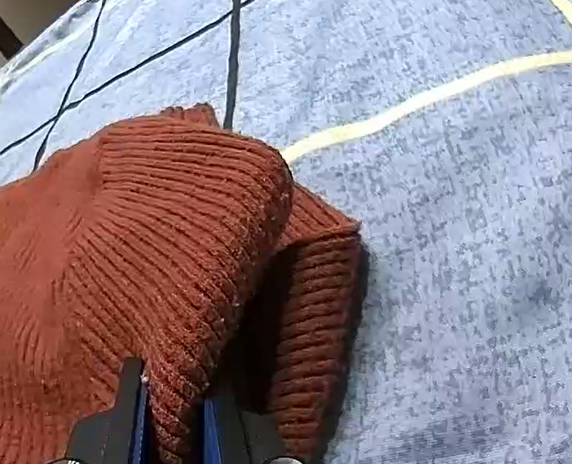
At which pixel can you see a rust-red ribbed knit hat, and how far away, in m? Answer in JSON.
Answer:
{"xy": [107, 273], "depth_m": 0.136}

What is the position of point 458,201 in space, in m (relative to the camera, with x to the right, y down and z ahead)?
(0.052, -0.009, 0.144)

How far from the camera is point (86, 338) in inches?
5.00

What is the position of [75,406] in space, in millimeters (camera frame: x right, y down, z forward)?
(-56, 48, 122)

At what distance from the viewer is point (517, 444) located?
0.323ft

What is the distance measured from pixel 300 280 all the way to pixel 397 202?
0.044m

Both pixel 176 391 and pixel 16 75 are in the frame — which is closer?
pixel 176 391

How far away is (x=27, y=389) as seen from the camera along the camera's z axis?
133mm

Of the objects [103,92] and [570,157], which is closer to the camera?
[570,157]

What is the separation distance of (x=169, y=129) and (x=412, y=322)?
0.107m

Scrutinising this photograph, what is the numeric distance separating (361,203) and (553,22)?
11.1 cm

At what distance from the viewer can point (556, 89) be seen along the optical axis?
0.147 metres

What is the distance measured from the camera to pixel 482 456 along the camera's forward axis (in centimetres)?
10.1

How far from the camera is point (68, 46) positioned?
0.443 metres

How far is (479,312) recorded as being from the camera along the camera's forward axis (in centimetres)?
12.2

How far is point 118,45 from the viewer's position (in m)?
0.368

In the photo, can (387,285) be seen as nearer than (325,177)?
Yes

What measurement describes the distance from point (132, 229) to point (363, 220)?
7.1 cm
